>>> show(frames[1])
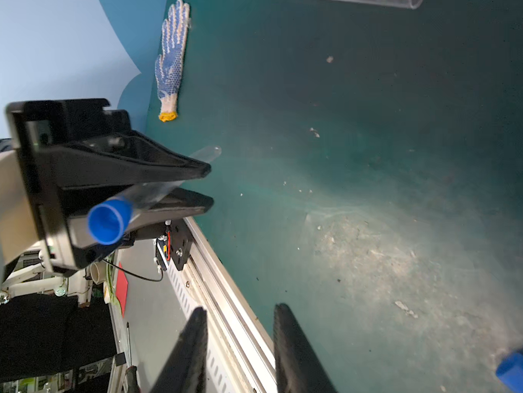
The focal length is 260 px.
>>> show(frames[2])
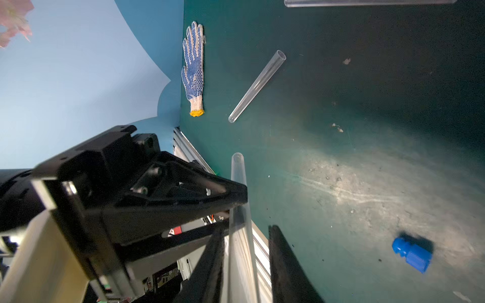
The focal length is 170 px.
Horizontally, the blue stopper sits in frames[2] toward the right.
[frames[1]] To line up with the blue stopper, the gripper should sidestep left.
